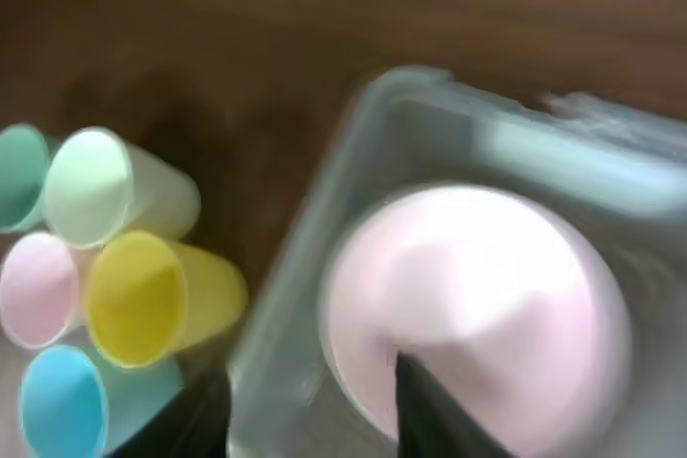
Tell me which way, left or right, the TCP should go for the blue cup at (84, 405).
Left
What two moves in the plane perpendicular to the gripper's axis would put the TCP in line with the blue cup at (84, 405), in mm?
Left by 151 millimetres; down by 157 millimetres
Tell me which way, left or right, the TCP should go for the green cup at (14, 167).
Left
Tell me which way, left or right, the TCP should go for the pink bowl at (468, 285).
Right
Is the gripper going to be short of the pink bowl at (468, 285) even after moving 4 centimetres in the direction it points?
Yep
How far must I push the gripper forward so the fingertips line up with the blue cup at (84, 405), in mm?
133 millimetres
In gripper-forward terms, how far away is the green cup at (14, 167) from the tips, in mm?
238 millimetres
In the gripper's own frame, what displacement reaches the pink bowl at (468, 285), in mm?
Right by 77 millimetres; down by 33 millimetres; forward by 92 millimetres
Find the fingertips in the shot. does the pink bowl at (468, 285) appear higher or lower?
Higher
